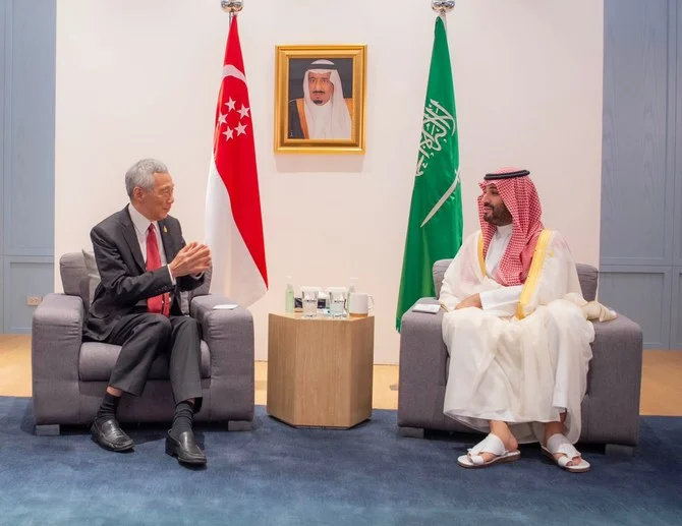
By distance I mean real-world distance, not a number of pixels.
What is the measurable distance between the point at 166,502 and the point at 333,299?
1.31m

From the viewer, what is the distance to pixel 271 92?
192 inches

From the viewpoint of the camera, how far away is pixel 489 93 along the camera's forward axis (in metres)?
4.83

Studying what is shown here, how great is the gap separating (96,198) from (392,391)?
7.30 feet

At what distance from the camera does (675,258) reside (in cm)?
579

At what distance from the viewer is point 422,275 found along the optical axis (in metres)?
4.38

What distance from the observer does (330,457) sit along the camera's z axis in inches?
116

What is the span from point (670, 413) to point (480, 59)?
2364 mm

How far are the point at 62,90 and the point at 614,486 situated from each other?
154 inches

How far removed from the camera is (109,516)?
2262 millimetres

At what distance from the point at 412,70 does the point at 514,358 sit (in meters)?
2.39

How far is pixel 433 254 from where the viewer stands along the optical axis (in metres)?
4.34

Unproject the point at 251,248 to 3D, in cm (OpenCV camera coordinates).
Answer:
(-50, -8, 434)

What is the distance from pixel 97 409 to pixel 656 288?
170 inches

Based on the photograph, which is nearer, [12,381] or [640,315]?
[12,381]

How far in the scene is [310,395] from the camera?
3361mm

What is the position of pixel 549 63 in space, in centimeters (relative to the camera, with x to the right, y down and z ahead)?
(129, -123, 479)

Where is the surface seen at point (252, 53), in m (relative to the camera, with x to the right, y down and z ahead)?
(-0.55, -1.31, 4.85)

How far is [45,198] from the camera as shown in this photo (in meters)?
5.98

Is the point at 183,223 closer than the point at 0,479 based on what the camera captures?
No

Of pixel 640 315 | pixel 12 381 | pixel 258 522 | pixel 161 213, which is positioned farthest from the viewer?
pixel 640 315

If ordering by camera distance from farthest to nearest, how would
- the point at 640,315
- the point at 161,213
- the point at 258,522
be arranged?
the point at 640,315, the point at 161,213, the point at 258,522

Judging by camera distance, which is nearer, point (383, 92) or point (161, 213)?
point (161, 213)
